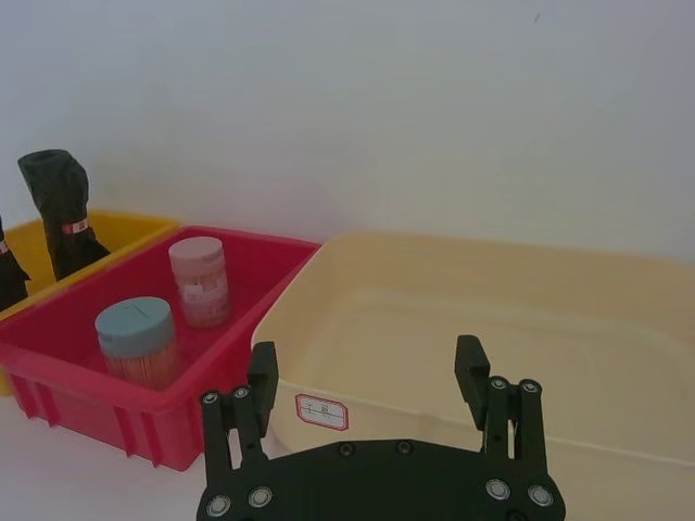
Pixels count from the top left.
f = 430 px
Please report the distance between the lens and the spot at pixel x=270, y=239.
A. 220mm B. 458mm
B
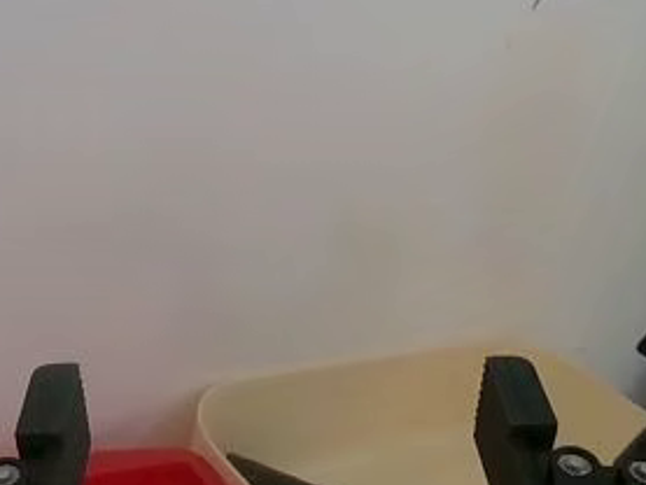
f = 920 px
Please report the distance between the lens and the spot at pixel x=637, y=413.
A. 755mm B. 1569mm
A
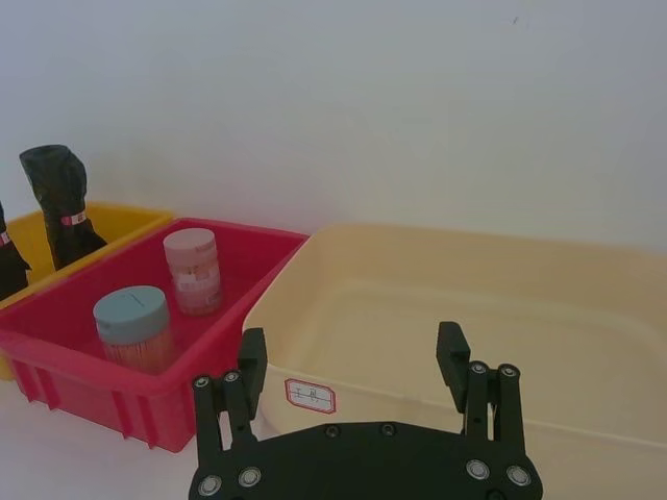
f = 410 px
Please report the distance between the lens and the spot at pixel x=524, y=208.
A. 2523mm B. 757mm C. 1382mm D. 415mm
D
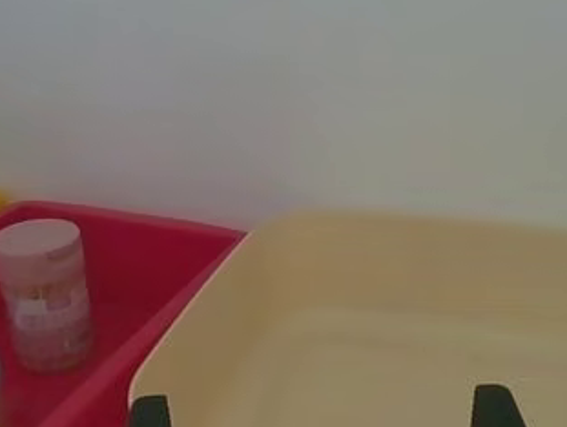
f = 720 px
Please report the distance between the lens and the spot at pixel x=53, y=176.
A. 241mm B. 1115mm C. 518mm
C
